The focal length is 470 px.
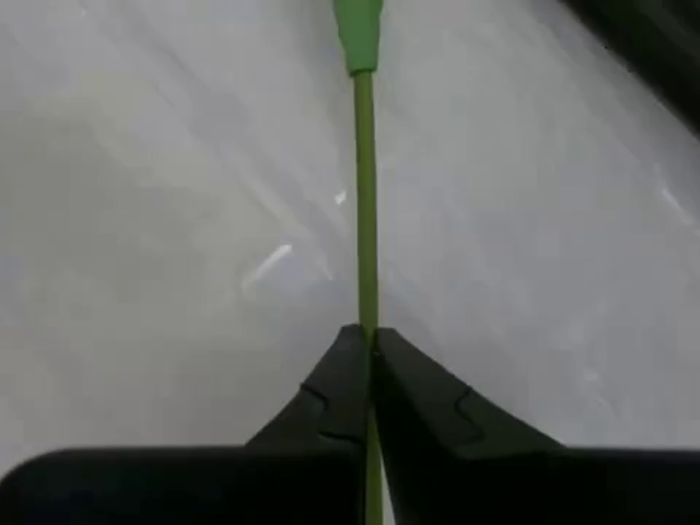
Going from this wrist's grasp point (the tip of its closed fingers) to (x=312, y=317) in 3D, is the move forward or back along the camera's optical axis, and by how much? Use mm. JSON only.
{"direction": "forward", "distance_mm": 34}

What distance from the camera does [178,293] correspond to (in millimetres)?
143

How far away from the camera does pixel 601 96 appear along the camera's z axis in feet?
0.51

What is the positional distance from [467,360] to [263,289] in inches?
2.59

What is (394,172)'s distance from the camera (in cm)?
15.0

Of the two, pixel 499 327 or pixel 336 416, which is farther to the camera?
pixel 499 327

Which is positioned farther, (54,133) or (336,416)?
(54,133)

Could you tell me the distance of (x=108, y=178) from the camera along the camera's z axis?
5.73 inches

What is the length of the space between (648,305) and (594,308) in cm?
1.7

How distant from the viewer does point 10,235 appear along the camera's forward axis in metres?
0.14

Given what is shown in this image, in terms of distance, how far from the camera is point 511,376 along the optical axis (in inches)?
5.68

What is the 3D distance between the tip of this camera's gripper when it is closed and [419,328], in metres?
0.04

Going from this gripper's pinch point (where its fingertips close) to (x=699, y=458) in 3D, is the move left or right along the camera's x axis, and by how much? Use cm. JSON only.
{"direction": "right", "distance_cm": 2.1}

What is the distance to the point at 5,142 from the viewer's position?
0.14m

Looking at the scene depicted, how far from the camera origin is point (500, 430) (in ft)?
0.20

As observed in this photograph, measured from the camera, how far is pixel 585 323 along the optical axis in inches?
5.77

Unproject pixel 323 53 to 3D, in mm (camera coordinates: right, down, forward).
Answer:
(-9, -68, 153)

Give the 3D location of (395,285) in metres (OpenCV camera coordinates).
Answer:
(0.014, 0.007, 0.146)

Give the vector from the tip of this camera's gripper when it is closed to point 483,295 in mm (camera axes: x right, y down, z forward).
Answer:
(35, -9, 37)

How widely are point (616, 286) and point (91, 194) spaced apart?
0.17 meters

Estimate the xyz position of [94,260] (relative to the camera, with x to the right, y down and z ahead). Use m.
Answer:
(-0.079, -0.001, 0.143)

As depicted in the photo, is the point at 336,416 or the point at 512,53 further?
the point at 512,53

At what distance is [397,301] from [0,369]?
0.401ft

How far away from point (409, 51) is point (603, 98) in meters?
0.06
